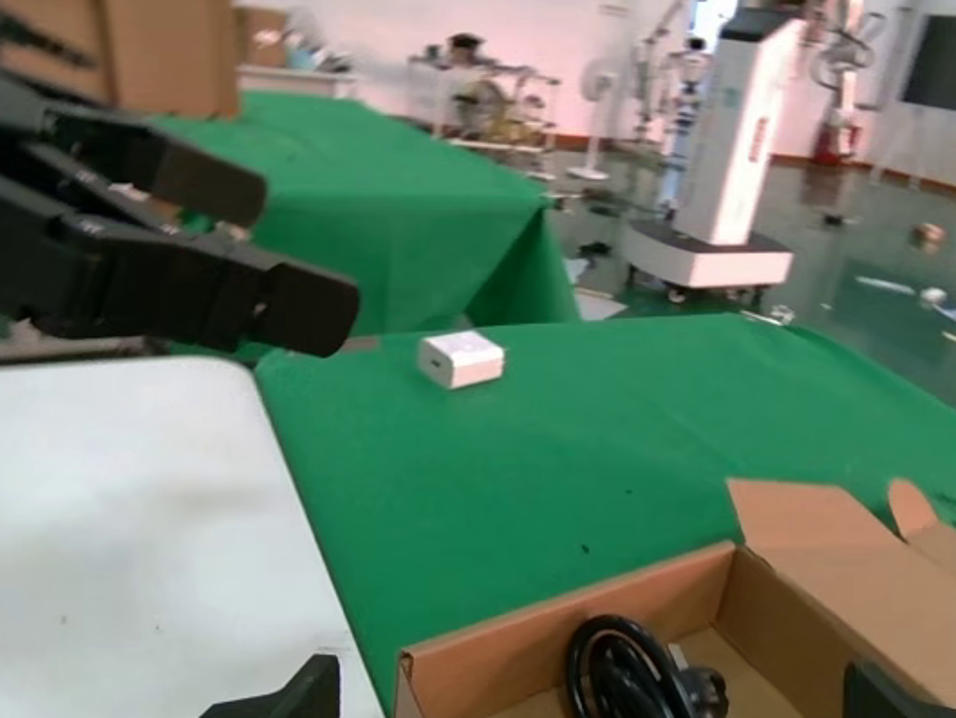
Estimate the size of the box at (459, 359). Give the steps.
Actual span ≈ 6.7 cm
Edge pixels: (421, 366), (503, 353)
Span in the image = √((503 - 421)² + (366 - 353)²) = 83 px
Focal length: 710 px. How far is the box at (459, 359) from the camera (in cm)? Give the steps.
Distance = focal length · actual span / span in the image = 710 · 6.7 / 83 = 57.3 cm
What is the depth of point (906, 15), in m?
6.754
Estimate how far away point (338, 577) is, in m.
0.359
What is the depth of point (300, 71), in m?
4.014
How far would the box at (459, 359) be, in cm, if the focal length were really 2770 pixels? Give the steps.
Distance = focal length · actual span / span in the image = 2770 · 6.7 / 83 = 223.6 cm
